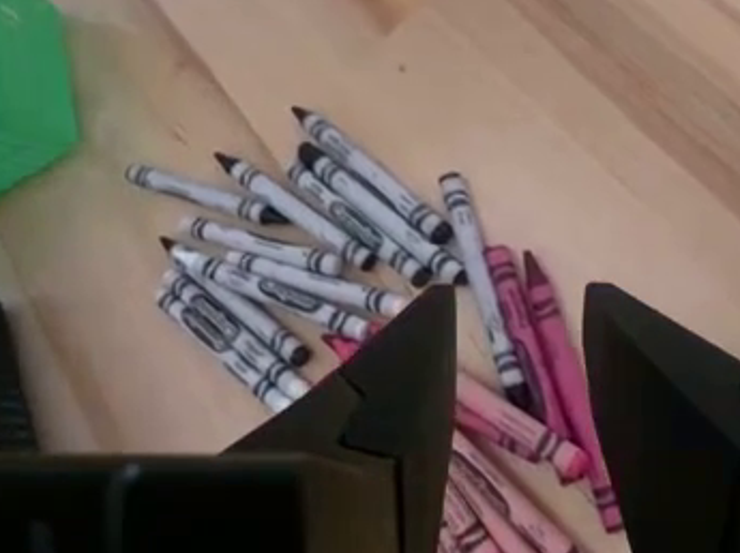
1. Which horizontal side of the robot's hand does the grey-white crayon at (320, 129) occupy in the photo?
left
2. Which vertical direction in the frame gets the pink crayon at (535, 524) over to the pink-maroon crayon at (548, 322)?
up
3. On the screen, to get to the grey-white crayon at (320, 129), which vertical direction does the pink-maroon crayon at (548, 322) need to take?
up
4. Is the grey-white crayon at (320, 129) positioned on the right or on the left of the pink-maroon crayon at (548, 322), as seen in the image?
left
5. I need the grey-white crayon at (320, 129) at the pink crayon at (535, 524). Do I move it left or right in the picture?
right
6. Will the fingertips stop short of the pink-maroon crayon at (548, 322) if the gripper is pushed forward 62 millimeters?
yes
